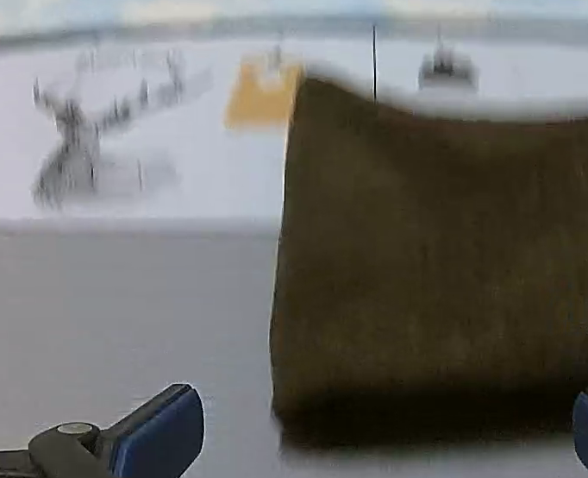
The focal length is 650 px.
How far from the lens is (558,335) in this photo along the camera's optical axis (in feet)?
0.912

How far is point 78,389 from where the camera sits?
13.61 inches

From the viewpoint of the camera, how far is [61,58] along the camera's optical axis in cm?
66.8

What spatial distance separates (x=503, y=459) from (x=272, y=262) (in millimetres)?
191

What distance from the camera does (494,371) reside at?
10.72 inches

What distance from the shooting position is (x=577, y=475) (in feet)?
0.913

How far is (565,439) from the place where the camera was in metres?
0.293

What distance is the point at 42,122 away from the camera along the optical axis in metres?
0.568

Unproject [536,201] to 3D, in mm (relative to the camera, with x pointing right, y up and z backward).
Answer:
(143, 23, -362)

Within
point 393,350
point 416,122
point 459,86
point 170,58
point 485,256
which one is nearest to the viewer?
point 393,350

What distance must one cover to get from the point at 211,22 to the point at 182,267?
0.384 m

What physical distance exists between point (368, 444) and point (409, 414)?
0.086ft

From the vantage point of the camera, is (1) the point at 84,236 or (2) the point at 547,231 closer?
(2) the point at 547,231

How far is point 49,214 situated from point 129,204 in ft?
0.212

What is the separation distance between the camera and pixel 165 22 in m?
0.703

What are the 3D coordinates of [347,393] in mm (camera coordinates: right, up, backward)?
(23, -68, -278)

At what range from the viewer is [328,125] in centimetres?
41.9

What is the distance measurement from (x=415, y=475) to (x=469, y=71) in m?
0.418

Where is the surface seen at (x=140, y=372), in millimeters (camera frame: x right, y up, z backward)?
(-88, -74, -353)

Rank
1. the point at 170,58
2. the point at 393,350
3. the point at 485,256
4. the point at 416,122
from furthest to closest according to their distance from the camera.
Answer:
1. the point at 170,58
2. the point at 416,122
3. the point at 485,256
4. the point at 393,350

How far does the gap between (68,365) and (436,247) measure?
0.738 feet

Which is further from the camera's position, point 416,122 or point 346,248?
point 416,122

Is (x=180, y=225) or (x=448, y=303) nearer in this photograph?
(x=448, y=303)
